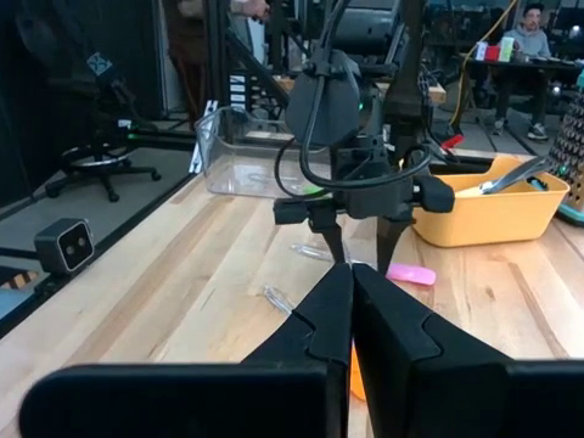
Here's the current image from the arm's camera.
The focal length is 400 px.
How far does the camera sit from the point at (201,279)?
Roughly 17.1in.
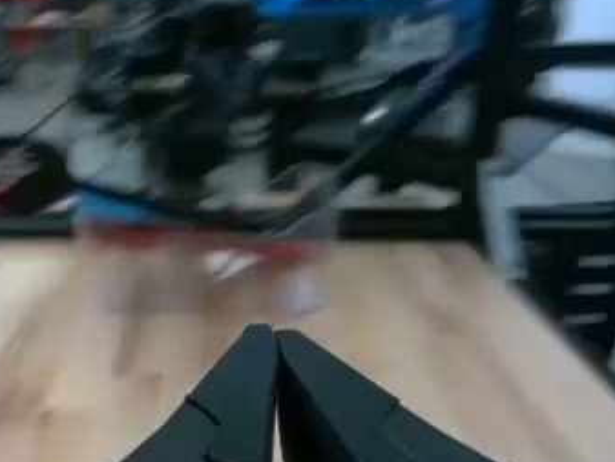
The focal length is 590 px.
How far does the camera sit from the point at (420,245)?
Roughly 30.2in.
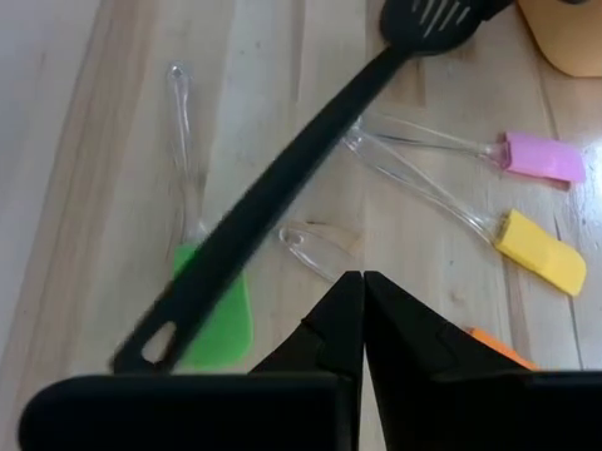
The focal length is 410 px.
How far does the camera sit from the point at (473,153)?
Roughly 10.2in.
